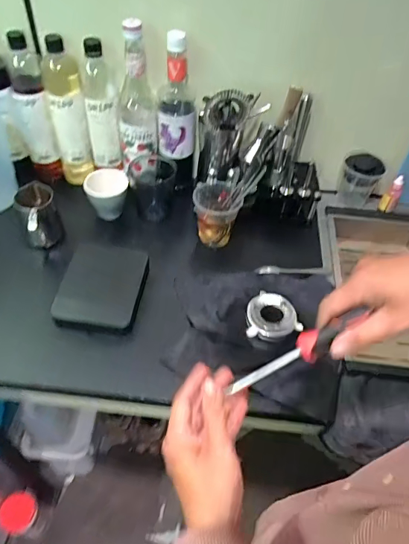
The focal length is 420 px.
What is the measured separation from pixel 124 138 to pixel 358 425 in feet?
2.04

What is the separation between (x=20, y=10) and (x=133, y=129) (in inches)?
9.69

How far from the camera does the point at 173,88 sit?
2.327ft

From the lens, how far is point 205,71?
786 mm

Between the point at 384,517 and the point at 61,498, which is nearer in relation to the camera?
the point at 384,517

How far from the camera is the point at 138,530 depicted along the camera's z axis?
1.30m

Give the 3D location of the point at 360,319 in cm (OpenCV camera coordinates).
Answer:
(14.6, 4.5, 39.3)

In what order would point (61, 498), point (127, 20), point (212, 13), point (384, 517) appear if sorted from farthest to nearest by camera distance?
point (61, 498) → point (127, 20) → point (212, 13) → point (384, 517)

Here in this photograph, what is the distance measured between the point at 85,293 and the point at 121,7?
42.1 centimetres

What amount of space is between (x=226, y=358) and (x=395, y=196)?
510mm

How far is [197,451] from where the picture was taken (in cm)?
37.9

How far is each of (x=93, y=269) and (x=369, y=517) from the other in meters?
0.48

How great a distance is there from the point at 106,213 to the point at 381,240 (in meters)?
0.58

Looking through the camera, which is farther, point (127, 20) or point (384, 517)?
point (127, 20)

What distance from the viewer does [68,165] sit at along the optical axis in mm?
841

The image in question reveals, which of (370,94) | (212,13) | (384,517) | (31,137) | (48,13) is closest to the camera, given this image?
(384,517)

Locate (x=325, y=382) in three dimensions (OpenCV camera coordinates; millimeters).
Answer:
(177, 162, 613)

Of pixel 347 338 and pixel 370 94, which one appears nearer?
pixel 347 338

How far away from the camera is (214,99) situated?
68.5 cm

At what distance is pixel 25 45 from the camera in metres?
0.70

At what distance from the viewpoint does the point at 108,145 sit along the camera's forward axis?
0.80 m

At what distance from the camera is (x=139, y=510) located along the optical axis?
4.379 feet

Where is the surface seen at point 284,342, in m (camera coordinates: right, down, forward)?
(0.124, 0.109, 0.643)
